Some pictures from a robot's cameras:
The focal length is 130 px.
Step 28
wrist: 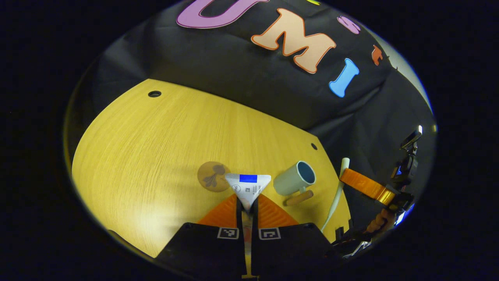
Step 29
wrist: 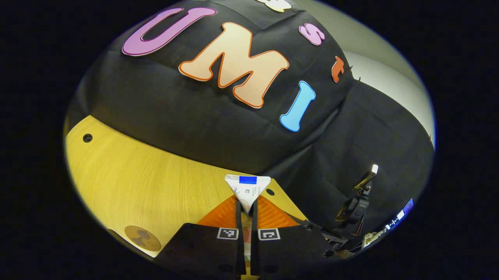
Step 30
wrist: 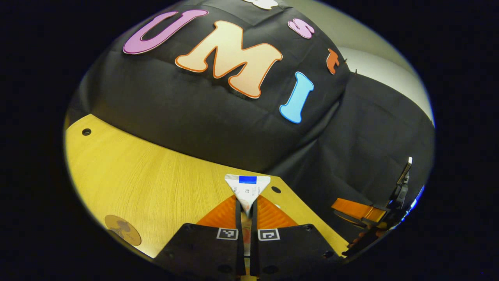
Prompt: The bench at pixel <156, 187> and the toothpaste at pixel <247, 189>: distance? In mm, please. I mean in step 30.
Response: 270

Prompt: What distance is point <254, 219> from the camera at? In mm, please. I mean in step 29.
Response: 84

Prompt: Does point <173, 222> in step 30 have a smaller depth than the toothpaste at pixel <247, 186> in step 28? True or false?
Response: false

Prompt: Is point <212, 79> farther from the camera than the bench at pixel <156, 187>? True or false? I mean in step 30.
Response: true

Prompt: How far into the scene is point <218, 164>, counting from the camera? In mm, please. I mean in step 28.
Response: 307

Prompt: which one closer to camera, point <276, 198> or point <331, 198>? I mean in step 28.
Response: point <276, 198>

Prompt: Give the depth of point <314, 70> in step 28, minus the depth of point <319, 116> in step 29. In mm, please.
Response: -203

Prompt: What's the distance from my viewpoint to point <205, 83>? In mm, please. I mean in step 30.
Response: 361

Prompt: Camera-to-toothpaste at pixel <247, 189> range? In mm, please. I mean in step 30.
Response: 123

